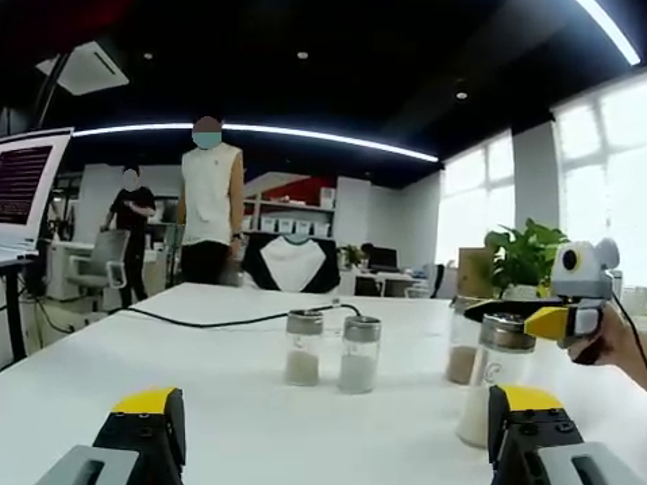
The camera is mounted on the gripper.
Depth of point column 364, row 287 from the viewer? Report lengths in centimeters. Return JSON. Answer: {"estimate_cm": 384.1}
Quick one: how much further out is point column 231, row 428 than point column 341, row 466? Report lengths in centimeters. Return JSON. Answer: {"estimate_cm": 3.6}
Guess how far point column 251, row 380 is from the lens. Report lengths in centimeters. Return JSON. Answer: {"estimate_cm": 31.5}
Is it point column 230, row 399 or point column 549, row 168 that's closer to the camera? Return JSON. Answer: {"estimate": "point column 230, row 399"}
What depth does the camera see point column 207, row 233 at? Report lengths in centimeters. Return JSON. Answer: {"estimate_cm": 120.7}
